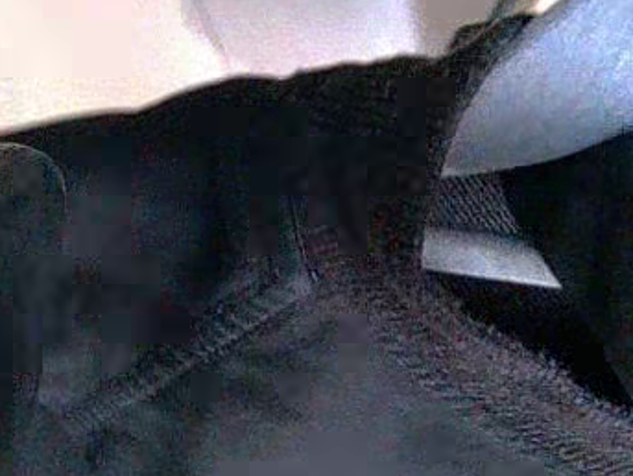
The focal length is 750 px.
(1) When you look at this picture and think about how far things are from the camera, which would you say is nearer, the spot at 4,50 or the spot at 309,288?
Solution: The spot at 309,288
(2) Depth to the spot at 187,364, please. Report lengths in mm.
Solution: 142 mm
(3) Looking at this photo, what's the depth of the spot at 272,273 (mm)?
Solution: 122 mm
(4) Give me the range from the camera to the spot at 251,82. Report lengths in mm.
Solution: 131 mm
(5) Estimate the true distance between the spot at 309,288 and the spot at 272,273. Report lengths in mm.
Solution: 7 mm
(6) Checking: how far is the spot at 251,82 from the spot at 4,50 (mm)?
Solution: 861 mm
